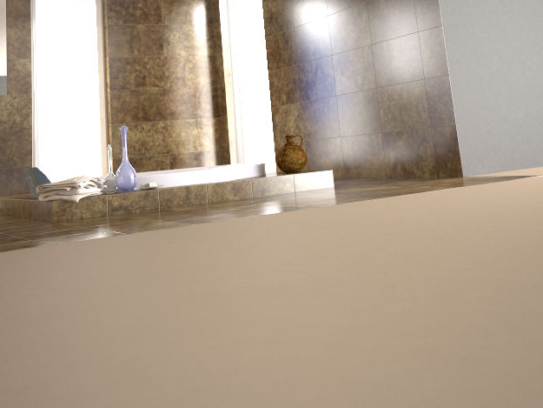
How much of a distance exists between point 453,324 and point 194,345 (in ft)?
1.41

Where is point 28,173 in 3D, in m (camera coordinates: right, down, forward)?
(-1.74, -0.22, 5.54)

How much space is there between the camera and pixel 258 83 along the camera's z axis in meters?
8.51

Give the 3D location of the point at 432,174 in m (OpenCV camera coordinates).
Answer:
(1.18, -0.21, 5.66)

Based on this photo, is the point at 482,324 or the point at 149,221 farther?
the point at 149,221

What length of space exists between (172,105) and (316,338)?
23.8 ft

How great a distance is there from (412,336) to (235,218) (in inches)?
97.6

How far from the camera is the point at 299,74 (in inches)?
279

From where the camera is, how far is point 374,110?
6150 mm

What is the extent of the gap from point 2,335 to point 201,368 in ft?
1.85

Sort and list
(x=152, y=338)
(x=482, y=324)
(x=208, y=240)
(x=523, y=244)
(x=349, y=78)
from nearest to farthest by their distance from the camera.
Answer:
(x=482, y=324), (x=152, y=338), (x=523, y=244), (x=208, y=240), (x=349, y=78)

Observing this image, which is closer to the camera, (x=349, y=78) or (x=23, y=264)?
(x=23, y=264)

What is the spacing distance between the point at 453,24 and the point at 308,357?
458 centimetres

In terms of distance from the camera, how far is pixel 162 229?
3545 mm

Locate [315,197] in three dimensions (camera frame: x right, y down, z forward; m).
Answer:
(0.26, -0.04, 4.65)

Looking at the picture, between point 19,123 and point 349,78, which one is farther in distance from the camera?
point 19,123

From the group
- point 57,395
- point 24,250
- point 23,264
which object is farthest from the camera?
point 24,250

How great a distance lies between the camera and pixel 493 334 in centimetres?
125

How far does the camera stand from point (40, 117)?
25.1 feet

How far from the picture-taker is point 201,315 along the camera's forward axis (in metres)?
1.60

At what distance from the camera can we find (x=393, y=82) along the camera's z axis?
5.89 metres

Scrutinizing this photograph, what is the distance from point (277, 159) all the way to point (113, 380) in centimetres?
445

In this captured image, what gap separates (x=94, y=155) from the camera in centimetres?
1060
